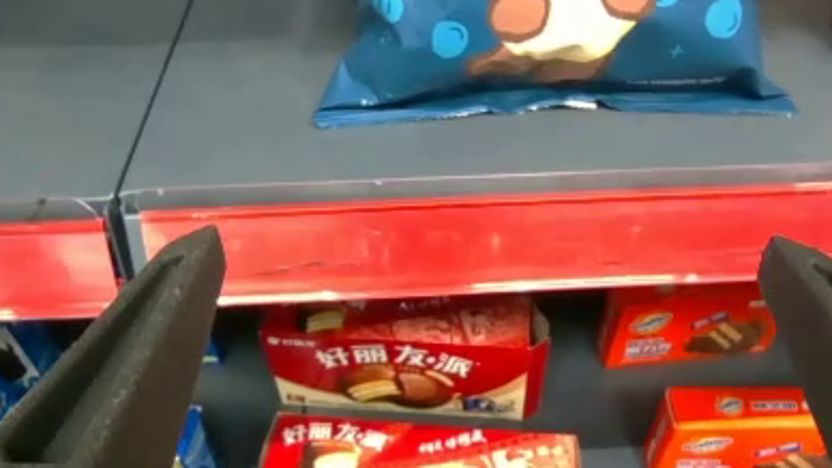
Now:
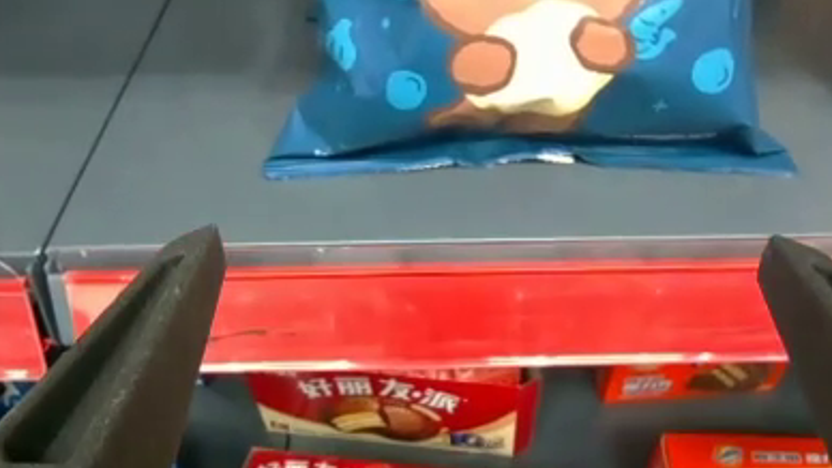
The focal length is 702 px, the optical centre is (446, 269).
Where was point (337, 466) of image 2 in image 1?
[360, 427]
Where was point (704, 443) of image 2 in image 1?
[707, 394]
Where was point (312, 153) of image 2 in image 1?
[358, 103]
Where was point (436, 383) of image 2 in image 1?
[450, 347]
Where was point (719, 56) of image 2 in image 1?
[729, 4]
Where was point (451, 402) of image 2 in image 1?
[464, 366]
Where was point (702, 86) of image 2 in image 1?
[714, 32]
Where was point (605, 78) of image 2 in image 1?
[629, 24]
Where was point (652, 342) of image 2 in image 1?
[666, 264]
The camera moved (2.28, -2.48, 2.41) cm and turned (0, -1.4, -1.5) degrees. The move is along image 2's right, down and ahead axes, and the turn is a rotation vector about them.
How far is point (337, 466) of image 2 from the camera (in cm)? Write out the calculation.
Match in image 1: (360, 427)
Lens distortion: small
Without the rotation = (360, 427) rotated by (0, 1.4, 1.5) degrees = (373, 424)
Disparity in y = 424 - 466 = -42 px
Pixels from centre = 424 - 269 = 155 px
Depth = (focal length * move down - pixels from centre * move ahead) / disparity = (702 * (-2.48) - 155 * 2.41) / (-42) = (-1740.96 - 373.55) / (-42) = -2114.51 / (-42) = 50.3 cm
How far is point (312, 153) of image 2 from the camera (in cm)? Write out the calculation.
Match in image 1: (358, 103)
Lens distortion: small
Without the rotation = (358, 103) rotated by (0, 1.4, 1.5) degrees = (380, 101)
Disparity in x = 380 - 312 = 68 px
Pixels from centre = 380 - 446 = -66 px
Depth = (focal length * move right - pixels from centre * move ahead) / disparity = (702 * 2.28 - (-66) * 2.41) / 68 = (1600.56 - (-159.06)) / 68 = 1759.62 / 68 = 25.9 cm
